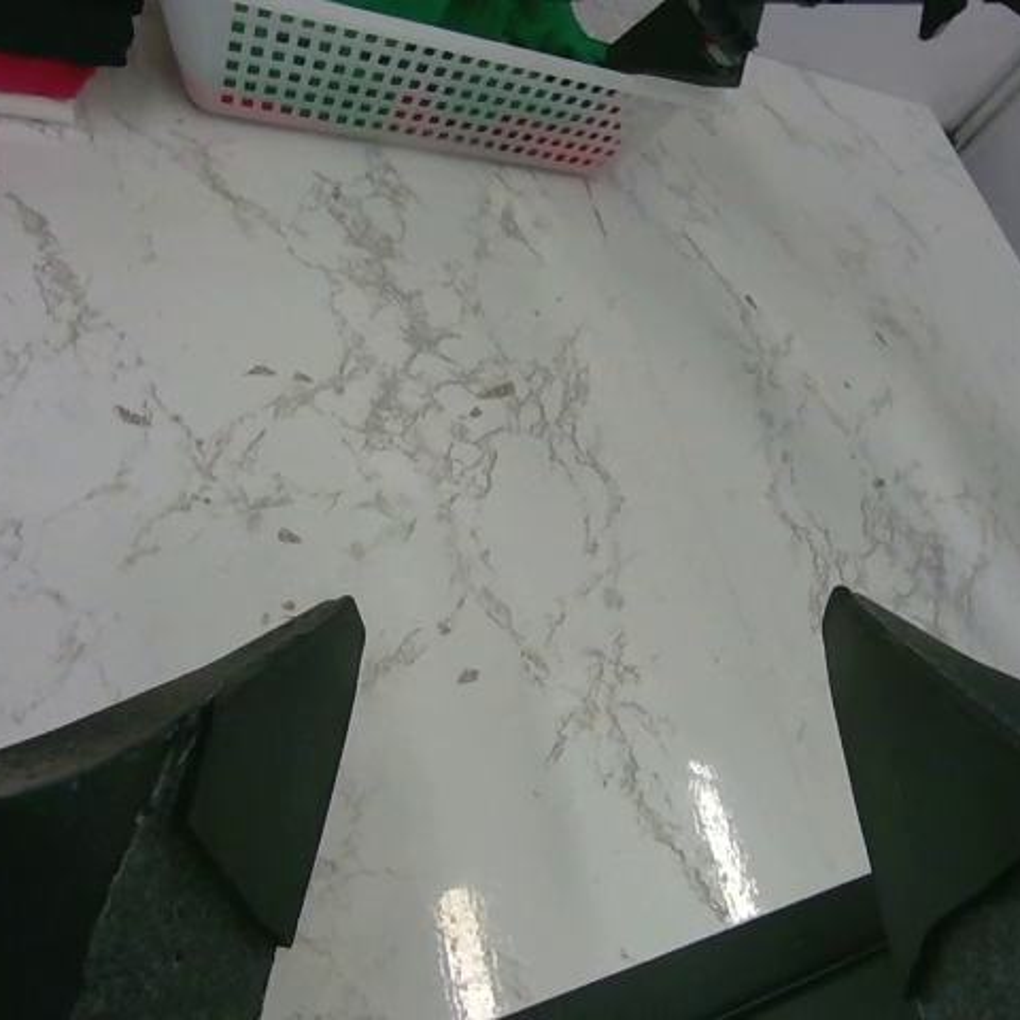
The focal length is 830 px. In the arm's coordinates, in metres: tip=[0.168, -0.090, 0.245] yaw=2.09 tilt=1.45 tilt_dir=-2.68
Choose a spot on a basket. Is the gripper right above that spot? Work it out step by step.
Basket: pixel (319, 64)
Going straight down, the gripper lands at: (341, 841)
Gap right in the picture ≈ -0.084 m
Gap up in the picture ≈ 0.371 m
Picture right, in the arm's axes = (cos(yaw), sin(yaw)) = (cos(2.09), sin(2.09)) = (-0.496, 0.868)
Picture up, in the arm's axes = (-sin(yaw), cos(yaw)) = (-0.868, -0.496)
Move = gap right × picture right + gap up × picture up = -0.084 × (-0.496, 0.868) + 0.371 × (-0.868, -0.496) = (-0.280, -0.257) m
Goal = tip + move = (0.168, -0.090) + (-0.280, -0.257) = (-0.112, -0.347) m
Length of the move = √((-0.280)² + (-0.257)²) = 0.380 m
Lined up (within 0.02 m)? 0.380 ≥ 0.02, so no
